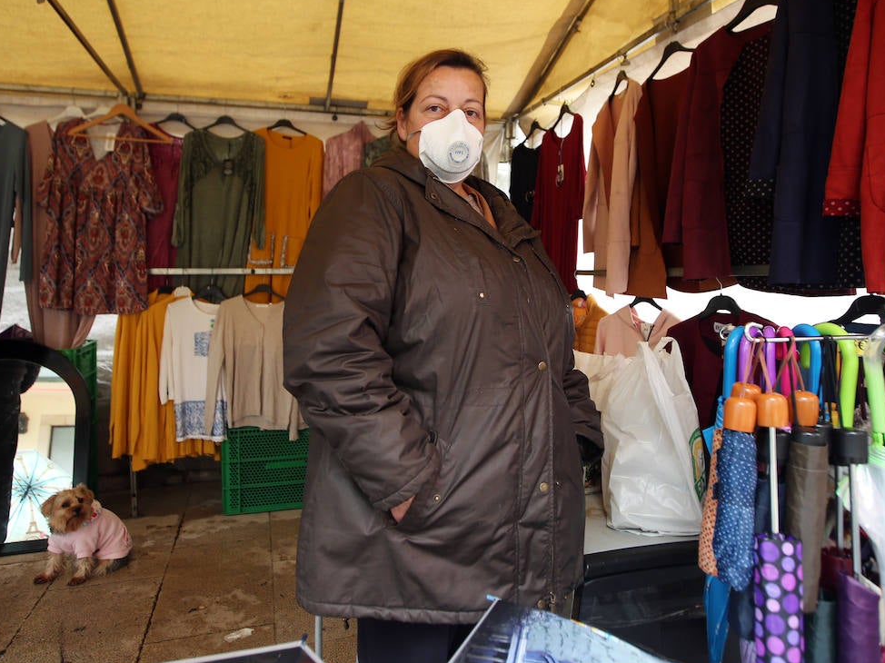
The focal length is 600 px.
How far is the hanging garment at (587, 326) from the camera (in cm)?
333.4
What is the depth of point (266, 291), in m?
4.238
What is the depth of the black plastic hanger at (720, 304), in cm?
223.4
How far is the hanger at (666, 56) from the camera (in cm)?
256.1
